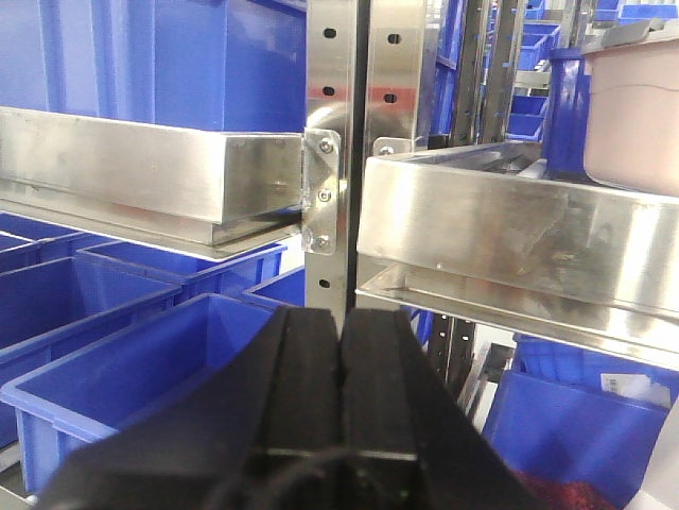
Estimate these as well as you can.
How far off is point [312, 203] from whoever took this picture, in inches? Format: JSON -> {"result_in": 20}
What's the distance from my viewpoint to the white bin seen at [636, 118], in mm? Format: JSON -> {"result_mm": 475}
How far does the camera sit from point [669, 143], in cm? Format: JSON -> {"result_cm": 45}
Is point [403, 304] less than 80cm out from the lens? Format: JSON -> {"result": true}
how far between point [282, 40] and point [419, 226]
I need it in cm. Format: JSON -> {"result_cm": 32}
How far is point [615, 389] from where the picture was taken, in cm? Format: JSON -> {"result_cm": 102}
